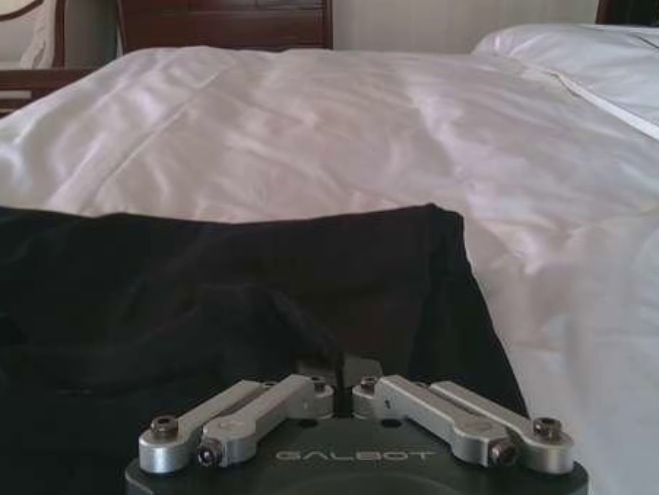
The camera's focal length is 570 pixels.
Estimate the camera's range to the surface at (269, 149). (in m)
0.724 m
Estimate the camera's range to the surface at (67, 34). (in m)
2.836 m
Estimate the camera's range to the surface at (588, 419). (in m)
0.301 m
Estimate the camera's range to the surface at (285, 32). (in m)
3.042 m
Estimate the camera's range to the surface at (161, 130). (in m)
0.784 m
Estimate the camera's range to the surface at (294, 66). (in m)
1.296 m
